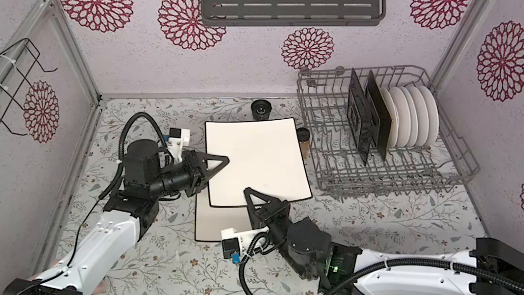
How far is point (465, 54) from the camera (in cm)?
110.0
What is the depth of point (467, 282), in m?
0.45
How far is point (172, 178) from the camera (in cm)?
70.2
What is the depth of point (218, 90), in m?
1.26
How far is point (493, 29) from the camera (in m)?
0.98
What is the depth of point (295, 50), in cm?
115.6
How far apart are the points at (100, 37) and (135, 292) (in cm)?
74.2
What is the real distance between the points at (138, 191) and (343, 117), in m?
0.74
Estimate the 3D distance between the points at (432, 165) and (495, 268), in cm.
59.2
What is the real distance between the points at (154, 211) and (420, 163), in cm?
80.0
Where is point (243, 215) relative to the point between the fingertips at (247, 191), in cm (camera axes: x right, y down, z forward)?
-0.9, 4.3, -3.0
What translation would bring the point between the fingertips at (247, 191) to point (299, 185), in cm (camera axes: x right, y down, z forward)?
10.8, -1.5, -1.1
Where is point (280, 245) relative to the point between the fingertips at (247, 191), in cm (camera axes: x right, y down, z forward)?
6.0, 8.1, -10.2
